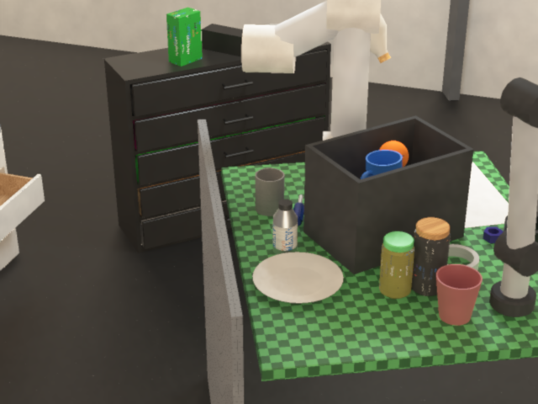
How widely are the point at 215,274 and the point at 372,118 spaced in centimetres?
242.5

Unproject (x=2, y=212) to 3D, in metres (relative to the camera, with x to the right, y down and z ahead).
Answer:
(-0.819, 0.032, 3.013)

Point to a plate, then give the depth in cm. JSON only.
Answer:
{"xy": [298, 277], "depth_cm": 205.5}

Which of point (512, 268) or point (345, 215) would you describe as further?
point (345, 215)

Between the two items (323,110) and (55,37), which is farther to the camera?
(55,37)

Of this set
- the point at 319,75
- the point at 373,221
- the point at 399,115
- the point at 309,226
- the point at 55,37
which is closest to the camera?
the point at 373,221

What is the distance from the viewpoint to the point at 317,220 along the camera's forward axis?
2148mm

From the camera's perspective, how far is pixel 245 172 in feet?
8.11

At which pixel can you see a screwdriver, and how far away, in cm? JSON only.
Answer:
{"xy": [299, 209], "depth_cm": 225.8}

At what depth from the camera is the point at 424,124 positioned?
220.3 cm

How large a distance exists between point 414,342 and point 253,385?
102.4cm

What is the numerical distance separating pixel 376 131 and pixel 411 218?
226 millimetres

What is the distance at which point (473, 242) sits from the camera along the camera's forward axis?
2.18 metres

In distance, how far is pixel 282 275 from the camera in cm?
206.1

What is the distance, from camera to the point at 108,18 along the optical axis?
507.2cm

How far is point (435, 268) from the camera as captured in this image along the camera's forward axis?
196.1cm

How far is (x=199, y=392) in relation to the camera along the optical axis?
9.121 feet

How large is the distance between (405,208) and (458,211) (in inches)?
6.27

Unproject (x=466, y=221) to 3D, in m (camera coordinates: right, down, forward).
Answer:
(0.455, 0.046, 2.260)
